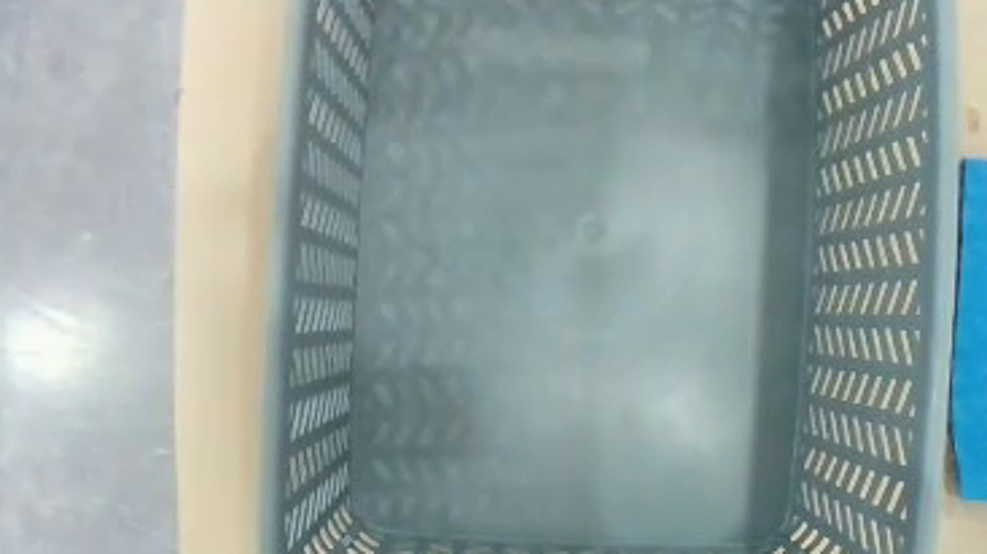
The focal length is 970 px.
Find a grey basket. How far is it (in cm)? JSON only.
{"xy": [619, 238], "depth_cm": 42.1}
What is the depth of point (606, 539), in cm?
42.8
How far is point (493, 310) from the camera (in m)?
0.420
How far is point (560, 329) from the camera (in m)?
0.422
